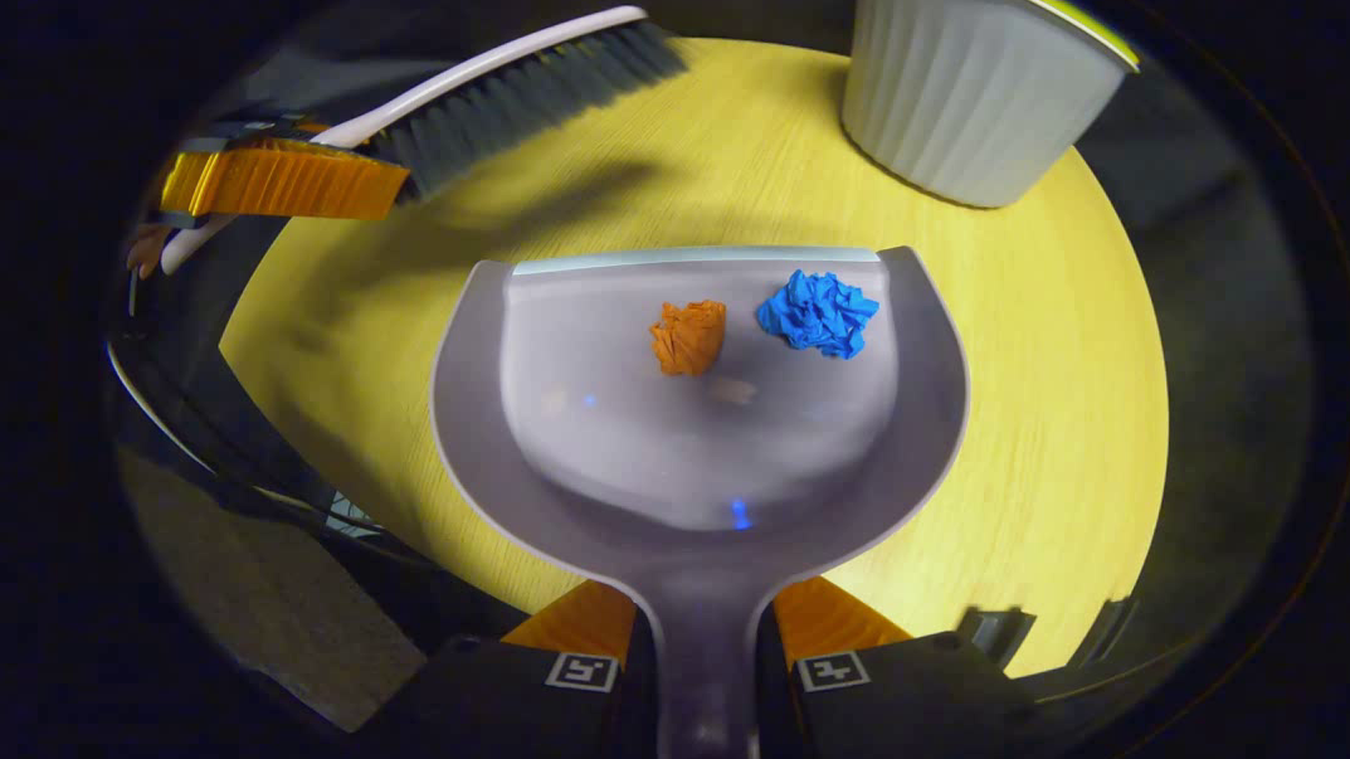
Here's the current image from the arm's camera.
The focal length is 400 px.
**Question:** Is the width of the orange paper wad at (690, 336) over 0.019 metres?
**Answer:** yep

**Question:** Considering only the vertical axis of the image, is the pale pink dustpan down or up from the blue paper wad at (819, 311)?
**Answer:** down

